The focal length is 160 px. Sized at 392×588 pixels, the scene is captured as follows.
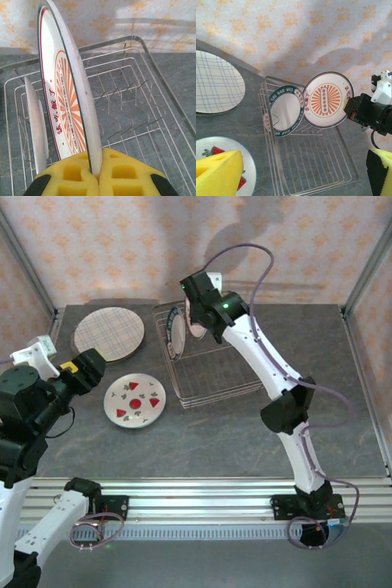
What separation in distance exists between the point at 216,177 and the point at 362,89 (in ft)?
2.79

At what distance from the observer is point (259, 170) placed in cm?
48.1

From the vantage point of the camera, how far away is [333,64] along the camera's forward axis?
27.79 inches

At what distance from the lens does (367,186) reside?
0.71m

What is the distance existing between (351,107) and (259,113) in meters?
0.35

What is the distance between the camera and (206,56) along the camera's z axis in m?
0.58

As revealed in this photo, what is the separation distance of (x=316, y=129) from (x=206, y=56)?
0.53m

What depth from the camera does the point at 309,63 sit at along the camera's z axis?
700 mm

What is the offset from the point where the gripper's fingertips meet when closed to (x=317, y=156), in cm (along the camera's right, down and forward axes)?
(9.0, 20.2, 55.5)

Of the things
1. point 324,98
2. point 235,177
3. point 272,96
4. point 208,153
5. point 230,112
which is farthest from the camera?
point 272,96

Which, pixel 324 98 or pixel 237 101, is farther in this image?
pixel 237 101

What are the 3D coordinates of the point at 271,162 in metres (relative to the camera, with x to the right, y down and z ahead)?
(-0.072, 0.208, 0.518)

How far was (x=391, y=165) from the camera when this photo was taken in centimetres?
6.7

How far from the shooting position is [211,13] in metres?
0.55

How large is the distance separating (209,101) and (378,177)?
1.678ft

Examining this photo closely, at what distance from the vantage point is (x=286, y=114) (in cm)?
54.3

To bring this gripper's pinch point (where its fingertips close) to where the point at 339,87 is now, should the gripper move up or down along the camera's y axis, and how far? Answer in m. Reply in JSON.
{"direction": "up", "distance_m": 0.067}

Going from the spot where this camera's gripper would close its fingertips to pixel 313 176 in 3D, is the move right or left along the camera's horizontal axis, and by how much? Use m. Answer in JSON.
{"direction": "right", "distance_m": 0.066}

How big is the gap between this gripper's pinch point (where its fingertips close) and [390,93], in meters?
0.35

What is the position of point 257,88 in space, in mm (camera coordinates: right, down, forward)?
(-152, -38, 680)

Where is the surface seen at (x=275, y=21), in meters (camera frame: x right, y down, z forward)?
(-0.064, -0.272, 0.572)

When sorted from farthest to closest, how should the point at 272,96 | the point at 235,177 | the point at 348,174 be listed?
the point at 348,174 > the point at 272,96 > the point at 235,177

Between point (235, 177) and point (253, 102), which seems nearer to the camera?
point (235, 177)

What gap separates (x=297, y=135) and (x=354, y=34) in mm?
457

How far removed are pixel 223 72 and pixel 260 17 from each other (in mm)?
235

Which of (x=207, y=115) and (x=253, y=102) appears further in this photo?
(x=253, y=102)

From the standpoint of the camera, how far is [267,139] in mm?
561
